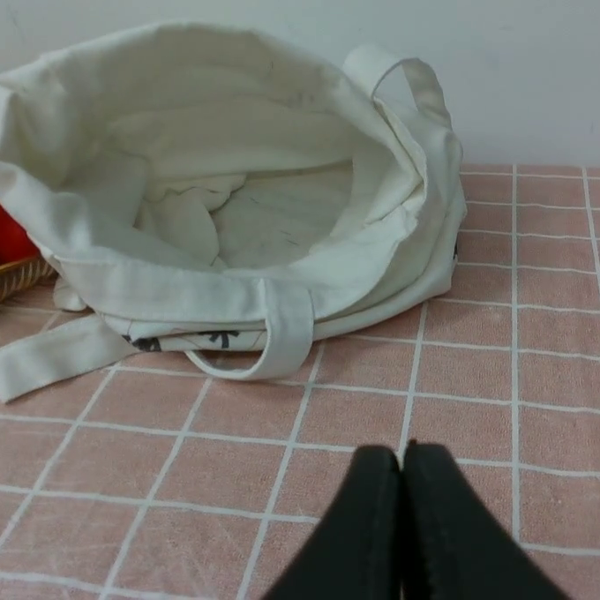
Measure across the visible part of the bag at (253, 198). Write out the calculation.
Physical size ~ 22.2 cm
Edges: (14, 218), (459, 181)
Size in the image = sqrt((459 - 14)**2 + (218 - 181)**2) = 447 px
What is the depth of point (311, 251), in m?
0.448
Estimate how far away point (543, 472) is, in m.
0.331
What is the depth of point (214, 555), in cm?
29.9
